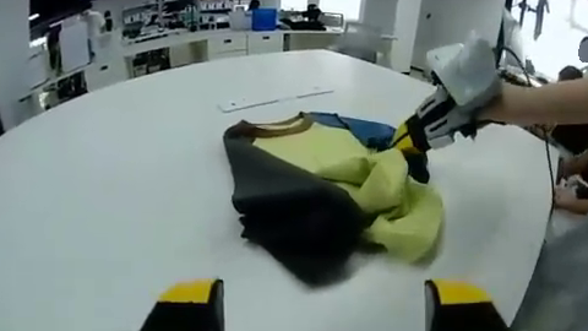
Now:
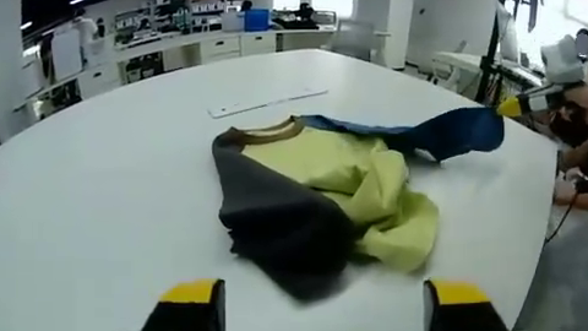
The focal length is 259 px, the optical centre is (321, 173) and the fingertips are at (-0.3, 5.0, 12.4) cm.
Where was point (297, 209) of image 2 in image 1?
[308, 196]
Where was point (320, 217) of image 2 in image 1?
[330, 205]
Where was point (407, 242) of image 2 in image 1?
[412, 231]
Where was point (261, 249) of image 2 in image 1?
[272, 234]
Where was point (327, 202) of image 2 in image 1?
[338, 191]
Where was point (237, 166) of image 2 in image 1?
[248, 156]
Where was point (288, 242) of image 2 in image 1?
[298, 228]
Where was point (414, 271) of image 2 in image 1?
[419, 260]
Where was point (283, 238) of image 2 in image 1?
[293, 224]
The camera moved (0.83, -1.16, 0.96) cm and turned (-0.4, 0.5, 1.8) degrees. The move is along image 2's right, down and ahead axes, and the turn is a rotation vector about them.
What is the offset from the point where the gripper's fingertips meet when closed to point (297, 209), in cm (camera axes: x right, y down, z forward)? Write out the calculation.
Same point in image 1: (308, 196)
Lens distortion: small
Corrected for the turn = (308, 196) rotated by (0.4, -0.5, -1.8) degrees = (306, 195)
Parallax in y = 195 − 209 = -14 px
Pixels from centre = 195 − 173 = 22 px
Depth = (focal length × move down − pixels from centre × move ahead) / parallax = (259 × (-1.16) − 22 × 0.96) / (-14) = (-300.44 − 21.12) / (-14) = -321.56 / (-14) = 23.0 cm
Right of the camera = (x − centre x) × depth / focal length = (297 − 321) × 23.0 / 259 = -2.1 cm
Down from the camera = (y − centre y) × depth / focal length = (209 − 173) × 23.0 / 259 = 3.2 cm
Offset = (right, down, depth) − fingertips = (-2.1, 3.2, 23.0) − (-0.3, 5.0, 12.4) = (-1.8, -1.8, 10.6) cm
Is that point where the fingertips would close? no
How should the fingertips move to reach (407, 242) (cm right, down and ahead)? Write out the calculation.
Same point in image 1: (412, 231)
Lens distortion: small
Corrected for the turn = (412, 231) rotated by (0.4, -0.5, -1.8) degrees = (411, 226)
Parallax in y = 226 − 242 = -16 px
Pixels from centre = 226 − 173 = 53 px
Depth = (focal length × move down − pixels from centre × move ahead) / parallax = (259 × (-1.16) − 53 × 0.96) / (-16) = (-300.44 − 50.88) / (-16) = -351.32 / (-16) = 22.0 cm
Right of the camera ≈ 7.7 cm
Down from the camera ≈ 6.2 cm
Offset = (right, down, depth) − fingertips = (7.7, 6.2, 22.0) − (-0.3, 5.0, 12.4) = (8.0, 1.2, 9.6) cm
Is that point where the fingertips would close? no
